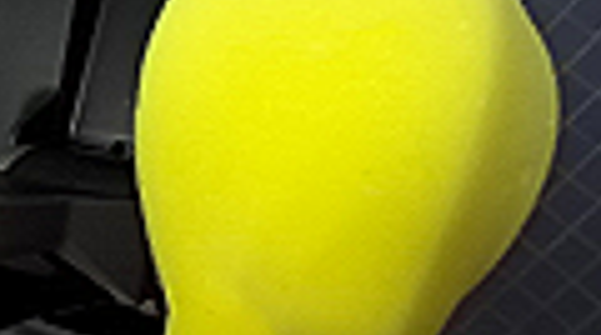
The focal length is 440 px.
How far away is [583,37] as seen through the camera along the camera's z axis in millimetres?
629

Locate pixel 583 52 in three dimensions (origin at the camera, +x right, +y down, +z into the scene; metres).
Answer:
(0.380, -0.156, 0.630)

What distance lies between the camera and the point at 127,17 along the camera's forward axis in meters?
0.47

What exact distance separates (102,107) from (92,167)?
0.13m

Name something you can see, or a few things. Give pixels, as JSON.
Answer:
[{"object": "bright yellow sponge", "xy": [348, 152]}]

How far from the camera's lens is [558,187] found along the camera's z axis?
65.1 cm

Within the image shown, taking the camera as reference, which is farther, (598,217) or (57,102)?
(598,217)

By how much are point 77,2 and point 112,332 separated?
1.117ft

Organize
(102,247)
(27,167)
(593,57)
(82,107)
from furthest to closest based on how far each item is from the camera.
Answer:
(593,57), (82,107), (27,167), (102,247)

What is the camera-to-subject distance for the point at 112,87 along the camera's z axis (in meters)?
0.46

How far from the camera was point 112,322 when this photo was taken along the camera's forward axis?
415 mm

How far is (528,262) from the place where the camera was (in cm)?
66.6

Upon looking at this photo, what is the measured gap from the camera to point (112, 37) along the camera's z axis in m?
0.47

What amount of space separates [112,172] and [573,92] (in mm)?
609

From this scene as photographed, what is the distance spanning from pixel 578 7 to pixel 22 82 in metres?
0.71

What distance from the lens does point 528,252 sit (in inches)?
26.16

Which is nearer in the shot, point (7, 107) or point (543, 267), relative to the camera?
point (7, 107)

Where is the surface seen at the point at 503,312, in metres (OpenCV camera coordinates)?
(0.296, 0.214, 0.678)
